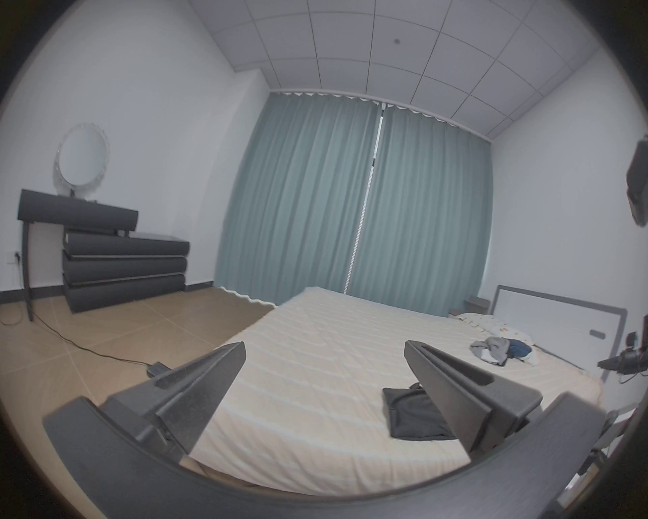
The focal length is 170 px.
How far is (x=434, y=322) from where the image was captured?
1.247 meters

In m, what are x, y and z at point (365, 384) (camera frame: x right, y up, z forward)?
(0.124, -0.360, 0.435)

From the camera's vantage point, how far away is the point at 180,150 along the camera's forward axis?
4.481 ft

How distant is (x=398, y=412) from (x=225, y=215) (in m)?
2.377

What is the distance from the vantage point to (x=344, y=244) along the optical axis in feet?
6.170

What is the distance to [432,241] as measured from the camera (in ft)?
5.830

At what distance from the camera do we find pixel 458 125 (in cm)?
165.5

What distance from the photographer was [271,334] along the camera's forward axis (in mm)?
598

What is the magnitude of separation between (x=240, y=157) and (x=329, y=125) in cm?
119.6

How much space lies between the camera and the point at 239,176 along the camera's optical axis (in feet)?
6.516

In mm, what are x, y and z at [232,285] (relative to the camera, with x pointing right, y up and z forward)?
(-1126, -322, 2036)

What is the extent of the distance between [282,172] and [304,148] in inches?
15.64

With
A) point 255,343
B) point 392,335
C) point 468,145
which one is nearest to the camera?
point 255,343

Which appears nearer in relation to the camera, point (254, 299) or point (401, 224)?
point (401, 224)

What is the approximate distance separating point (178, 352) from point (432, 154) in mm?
3022

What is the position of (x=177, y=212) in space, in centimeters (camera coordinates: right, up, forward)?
(-161.7, 53.0, 157.1)

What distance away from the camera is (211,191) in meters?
1.666

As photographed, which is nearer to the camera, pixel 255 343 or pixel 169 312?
pixel 255 343

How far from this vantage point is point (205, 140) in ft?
5.066

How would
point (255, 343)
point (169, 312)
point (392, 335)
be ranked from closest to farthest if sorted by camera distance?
1. point (255, 343)
2. point (392, 335)
3. point (169, 312)

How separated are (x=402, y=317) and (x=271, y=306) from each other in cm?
142.9

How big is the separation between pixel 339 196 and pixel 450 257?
1467 mm

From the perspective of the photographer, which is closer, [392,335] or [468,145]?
[392,335]
